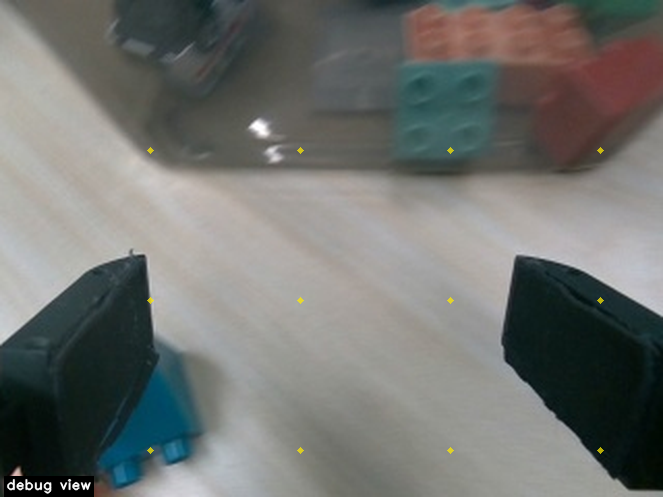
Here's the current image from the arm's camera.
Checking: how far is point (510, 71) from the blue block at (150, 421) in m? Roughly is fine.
0.17
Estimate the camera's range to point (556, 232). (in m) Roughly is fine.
0.16
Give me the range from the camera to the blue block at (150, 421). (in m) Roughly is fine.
0.12
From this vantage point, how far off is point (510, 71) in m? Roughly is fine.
0.17
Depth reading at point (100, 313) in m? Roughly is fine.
0.07
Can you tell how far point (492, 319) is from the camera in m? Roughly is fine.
0.15
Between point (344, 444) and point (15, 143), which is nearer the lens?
point (344, 444)
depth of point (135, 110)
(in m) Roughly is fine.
0.20
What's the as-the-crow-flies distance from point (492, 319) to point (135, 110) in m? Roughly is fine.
0.18
